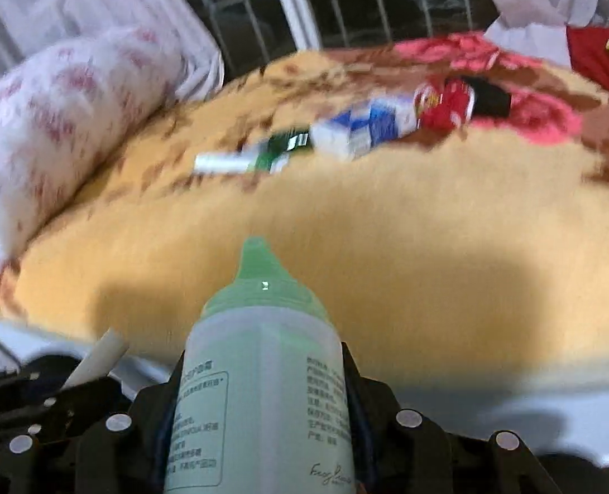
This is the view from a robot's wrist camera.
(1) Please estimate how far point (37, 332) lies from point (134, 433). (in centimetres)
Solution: 35
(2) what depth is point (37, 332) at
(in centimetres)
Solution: 29
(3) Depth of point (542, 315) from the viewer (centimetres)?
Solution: 14
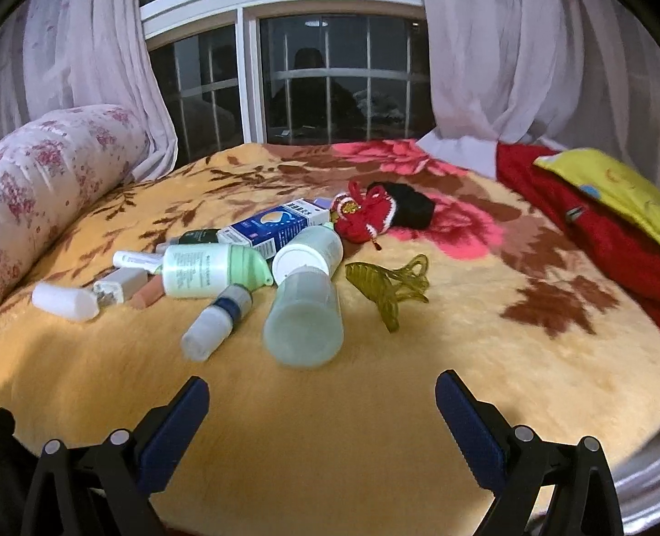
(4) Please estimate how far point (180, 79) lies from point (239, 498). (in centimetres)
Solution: 95
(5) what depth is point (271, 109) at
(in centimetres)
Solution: 70
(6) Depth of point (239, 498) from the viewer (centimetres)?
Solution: 9
